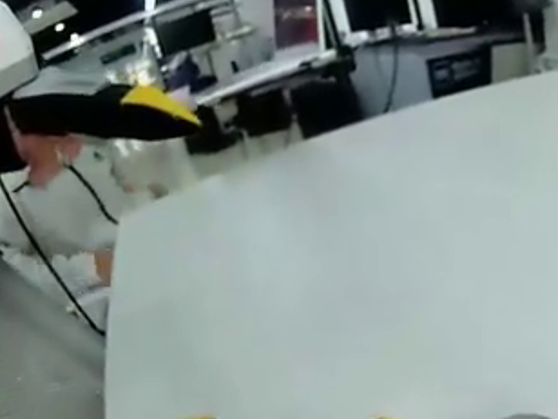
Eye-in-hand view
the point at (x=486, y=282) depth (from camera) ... 21.5 centimetres
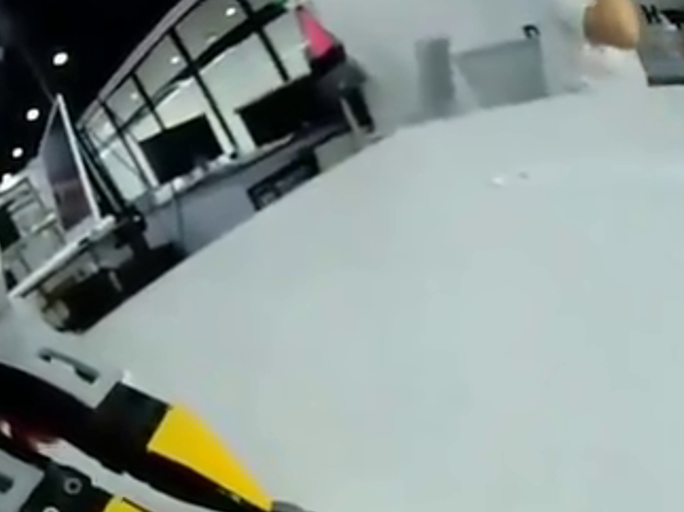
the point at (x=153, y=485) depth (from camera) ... 13.0 centimetres
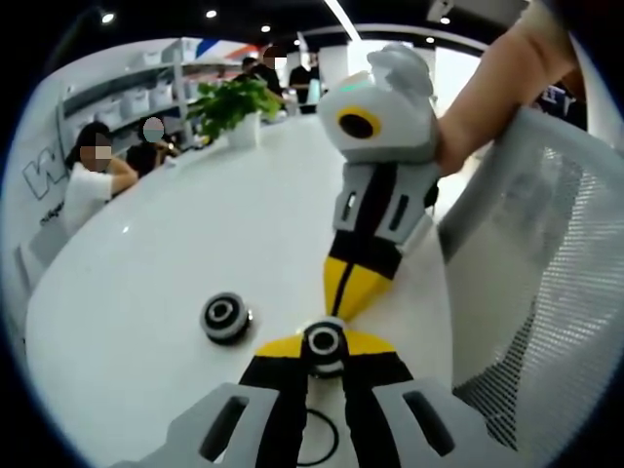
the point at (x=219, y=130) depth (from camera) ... 62.5 centimetres
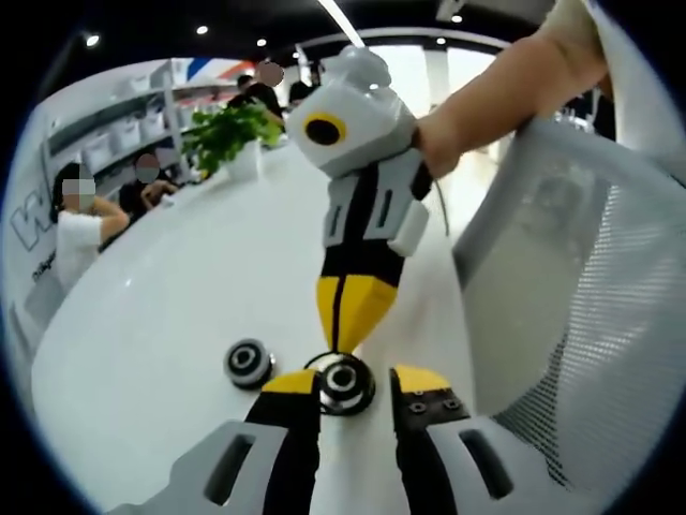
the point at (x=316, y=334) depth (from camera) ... 19.4 centimetres
